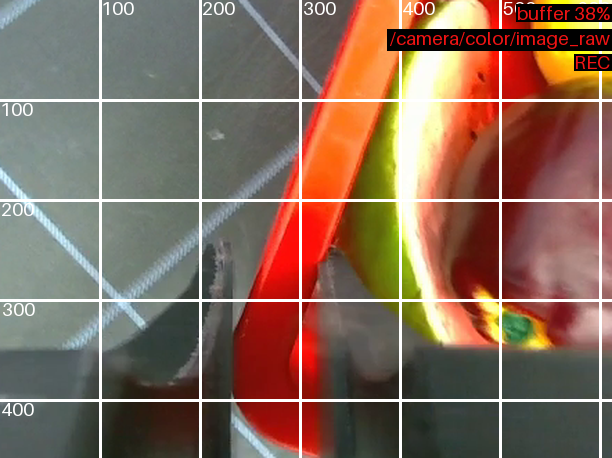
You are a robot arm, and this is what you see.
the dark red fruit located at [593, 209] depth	5.3 in.
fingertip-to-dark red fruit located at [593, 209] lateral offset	Right: 3.1 in.
